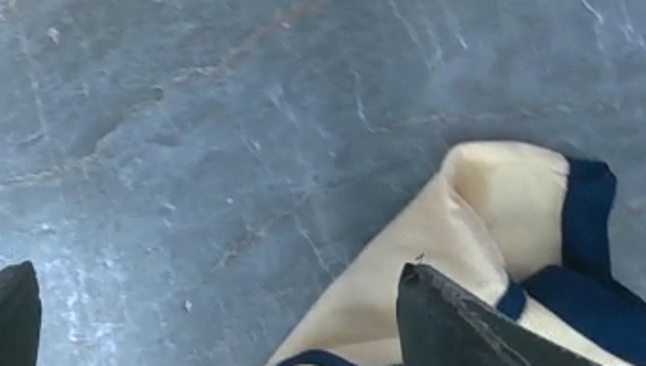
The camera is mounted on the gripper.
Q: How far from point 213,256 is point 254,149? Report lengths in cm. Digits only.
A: 3.9
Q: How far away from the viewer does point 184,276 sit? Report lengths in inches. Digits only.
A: 10.8
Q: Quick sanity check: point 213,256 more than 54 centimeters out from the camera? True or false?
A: false
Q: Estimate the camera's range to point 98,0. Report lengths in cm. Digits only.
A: 27.6
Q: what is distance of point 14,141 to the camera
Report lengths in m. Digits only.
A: 0.277
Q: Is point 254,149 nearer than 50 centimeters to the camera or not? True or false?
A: true
